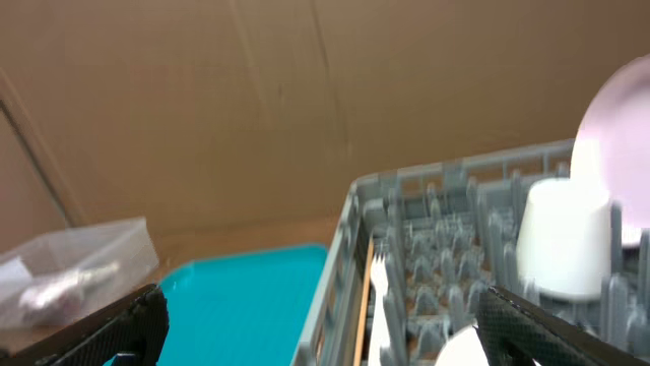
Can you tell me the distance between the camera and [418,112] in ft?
1.856

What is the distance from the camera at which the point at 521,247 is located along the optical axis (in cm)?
30.4

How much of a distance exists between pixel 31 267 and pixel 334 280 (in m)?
0.746

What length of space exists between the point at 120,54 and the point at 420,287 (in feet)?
2.345

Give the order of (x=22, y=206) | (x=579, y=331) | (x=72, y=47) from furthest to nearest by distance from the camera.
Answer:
1. (x=22, y=206)
2. (x=72, y=47)
3. (x=579, y=331)

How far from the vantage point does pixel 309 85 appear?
23.32 inches

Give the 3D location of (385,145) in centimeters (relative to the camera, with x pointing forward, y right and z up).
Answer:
(60.1, 11.5, 6.5)

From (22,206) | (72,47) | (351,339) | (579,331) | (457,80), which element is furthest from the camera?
(22,206)

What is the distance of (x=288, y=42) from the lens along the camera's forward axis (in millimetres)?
571

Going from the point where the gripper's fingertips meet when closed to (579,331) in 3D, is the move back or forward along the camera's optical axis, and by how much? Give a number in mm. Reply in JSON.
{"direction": "back", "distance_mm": 29}

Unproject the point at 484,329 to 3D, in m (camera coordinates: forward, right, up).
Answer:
(0.091, 0.046, -0.041)

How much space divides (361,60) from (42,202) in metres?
0.942

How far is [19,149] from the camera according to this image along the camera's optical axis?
2.840ft

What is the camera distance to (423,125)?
0.572 metres

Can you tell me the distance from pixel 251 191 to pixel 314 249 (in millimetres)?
230

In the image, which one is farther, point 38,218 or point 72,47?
point 38,218

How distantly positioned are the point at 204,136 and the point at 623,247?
0.672m

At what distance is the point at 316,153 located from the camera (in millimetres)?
639

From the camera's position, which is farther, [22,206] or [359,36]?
[22,206]

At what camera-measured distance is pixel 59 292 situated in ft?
1.674

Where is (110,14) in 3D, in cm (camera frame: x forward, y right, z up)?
(64.4, -41.8, 32.9)

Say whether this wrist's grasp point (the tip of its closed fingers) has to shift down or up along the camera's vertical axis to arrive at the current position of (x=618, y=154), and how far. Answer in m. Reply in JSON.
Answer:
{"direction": "up", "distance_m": 0.066}

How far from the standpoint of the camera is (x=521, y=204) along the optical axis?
0.438m

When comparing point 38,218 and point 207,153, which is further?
point 38,218

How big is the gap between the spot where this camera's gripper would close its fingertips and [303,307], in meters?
0.363

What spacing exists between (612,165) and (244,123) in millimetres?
570

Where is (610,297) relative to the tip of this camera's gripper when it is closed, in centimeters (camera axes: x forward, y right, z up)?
(13.2, 20.1, -4.6)
